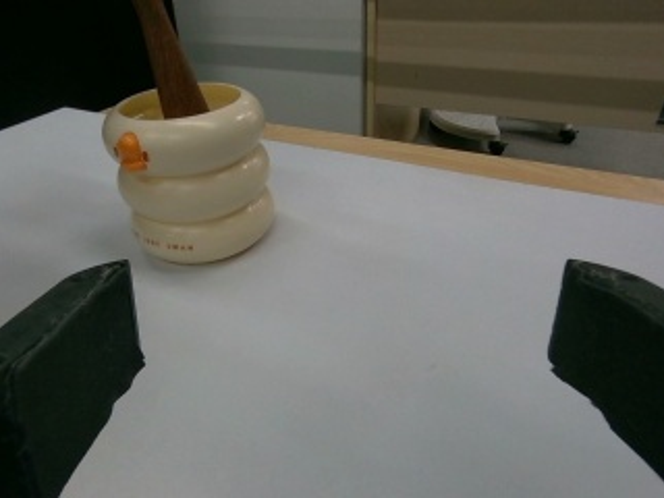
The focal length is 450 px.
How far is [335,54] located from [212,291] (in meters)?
1.356

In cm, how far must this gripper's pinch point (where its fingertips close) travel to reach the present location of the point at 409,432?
11.8

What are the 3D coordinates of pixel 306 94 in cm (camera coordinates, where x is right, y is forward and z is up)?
(-9.4, 158.9, 54.6)

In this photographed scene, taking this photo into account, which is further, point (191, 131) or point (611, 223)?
point (611, 223)

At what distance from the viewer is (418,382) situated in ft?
0.725

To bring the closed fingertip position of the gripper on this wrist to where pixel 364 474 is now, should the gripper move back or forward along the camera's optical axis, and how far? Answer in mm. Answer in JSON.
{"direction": "forward", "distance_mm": 71}

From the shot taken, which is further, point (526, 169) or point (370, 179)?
point (526, 169)

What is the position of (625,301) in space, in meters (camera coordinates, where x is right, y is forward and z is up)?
(0.047, 0.075, -0.009)

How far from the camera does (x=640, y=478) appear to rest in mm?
183

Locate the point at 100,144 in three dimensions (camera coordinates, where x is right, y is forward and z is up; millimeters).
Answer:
(-264, 497, 119)

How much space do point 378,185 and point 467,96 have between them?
1.135 meters

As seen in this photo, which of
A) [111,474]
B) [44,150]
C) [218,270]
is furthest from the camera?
[44,150]

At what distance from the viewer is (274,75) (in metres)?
1.606

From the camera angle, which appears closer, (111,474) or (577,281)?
(577,281)

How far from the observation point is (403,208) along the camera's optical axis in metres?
0.359

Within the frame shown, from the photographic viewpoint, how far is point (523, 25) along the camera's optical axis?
121.4 cm

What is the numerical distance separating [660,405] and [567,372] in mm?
19

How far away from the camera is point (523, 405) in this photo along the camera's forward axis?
8.25 inches

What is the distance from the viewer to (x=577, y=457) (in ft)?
0.622

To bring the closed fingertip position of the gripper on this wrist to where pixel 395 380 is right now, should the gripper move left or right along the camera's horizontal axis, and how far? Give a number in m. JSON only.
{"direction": "right", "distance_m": 0.029}

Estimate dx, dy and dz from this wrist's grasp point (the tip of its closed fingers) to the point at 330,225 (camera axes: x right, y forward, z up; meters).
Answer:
(-0.003, 0.228, 0.024)

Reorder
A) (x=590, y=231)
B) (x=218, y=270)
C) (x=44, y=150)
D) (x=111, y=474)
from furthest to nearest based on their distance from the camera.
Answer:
(x=44, y=150) > (x=590, y=231) > (x=218, y=270) > (x=111, y=474)

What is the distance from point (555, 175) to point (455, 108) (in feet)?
3.532

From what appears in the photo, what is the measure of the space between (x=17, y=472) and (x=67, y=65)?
1.346 m

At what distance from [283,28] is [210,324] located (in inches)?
57.69

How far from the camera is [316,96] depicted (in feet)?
5.169

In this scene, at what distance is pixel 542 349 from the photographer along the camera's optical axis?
0.776 ft
